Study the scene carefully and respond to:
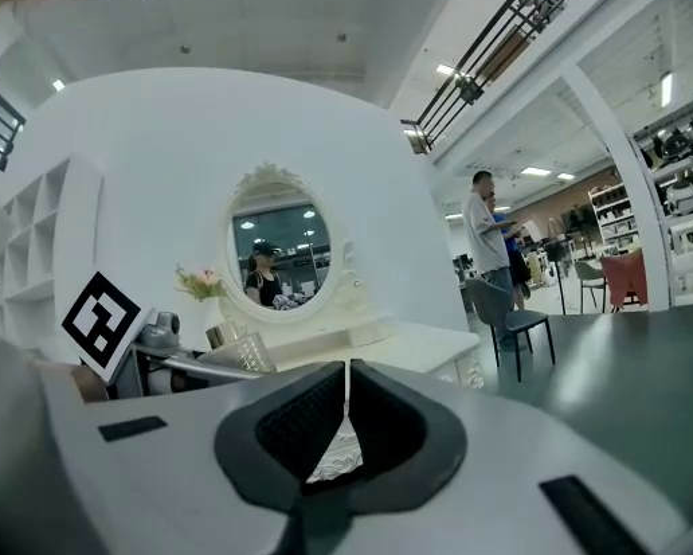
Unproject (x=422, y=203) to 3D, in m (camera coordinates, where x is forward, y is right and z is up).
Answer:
(1.043, 0.423, 0.406)

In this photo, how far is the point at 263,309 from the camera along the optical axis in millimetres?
768

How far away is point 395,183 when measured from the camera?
1015 mm

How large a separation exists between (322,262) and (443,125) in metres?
3.466

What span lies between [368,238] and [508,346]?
1804 millimetres

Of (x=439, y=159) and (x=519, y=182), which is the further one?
(x=519, y=182)

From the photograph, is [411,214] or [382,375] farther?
[411,214]

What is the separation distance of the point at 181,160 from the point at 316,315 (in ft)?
3.216

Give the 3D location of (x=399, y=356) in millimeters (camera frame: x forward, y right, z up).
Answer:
(576, 156, -235)

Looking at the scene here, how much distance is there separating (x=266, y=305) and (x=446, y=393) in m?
0.817

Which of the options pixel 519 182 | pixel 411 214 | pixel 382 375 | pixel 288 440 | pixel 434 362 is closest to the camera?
pixel 288 440

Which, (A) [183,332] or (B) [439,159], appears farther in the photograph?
(B) [439,159]

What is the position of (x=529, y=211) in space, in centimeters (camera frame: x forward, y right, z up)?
(382.7, 451.6, 152.5)

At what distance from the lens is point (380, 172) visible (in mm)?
999

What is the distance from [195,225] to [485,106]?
3126mm

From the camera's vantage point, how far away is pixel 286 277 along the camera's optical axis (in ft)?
2.781

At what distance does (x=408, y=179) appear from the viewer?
3.414 ft

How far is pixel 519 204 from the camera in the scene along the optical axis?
401.4cm

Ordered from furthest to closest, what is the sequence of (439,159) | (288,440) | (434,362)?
(439,159) → (434,362) → (288,440)

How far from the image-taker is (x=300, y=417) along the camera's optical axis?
0.240 ft

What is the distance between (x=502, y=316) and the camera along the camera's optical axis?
114.2 centimetres

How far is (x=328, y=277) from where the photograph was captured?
83.4cm

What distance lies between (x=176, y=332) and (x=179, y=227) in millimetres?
785
